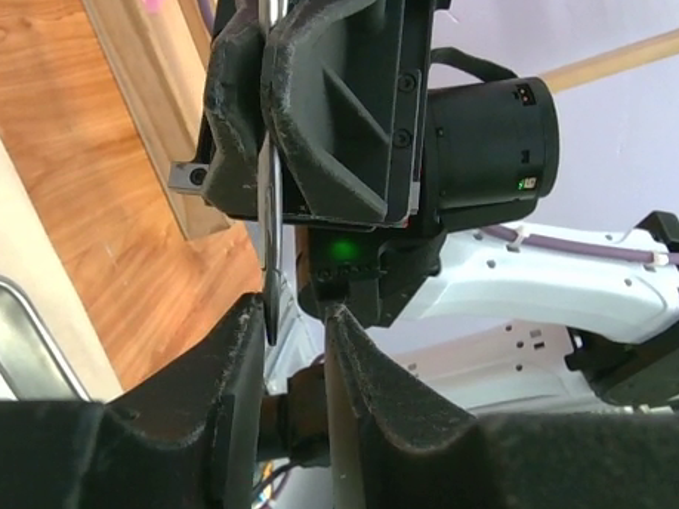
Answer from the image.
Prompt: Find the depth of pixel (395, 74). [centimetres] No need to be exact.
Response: 17 cm.

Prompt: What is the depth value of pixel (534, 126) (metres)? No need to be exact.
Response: 0.25 m.

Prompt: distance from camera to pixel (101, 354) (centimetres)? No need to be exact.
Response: 43 cm.

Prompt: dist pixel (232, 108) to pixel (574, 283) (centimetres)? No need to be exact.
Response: 30 cm.

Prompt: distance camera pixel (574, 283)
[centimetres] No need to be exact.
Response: 35 cm.

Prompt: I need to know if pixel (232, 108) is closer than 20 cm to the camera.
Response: Yes.

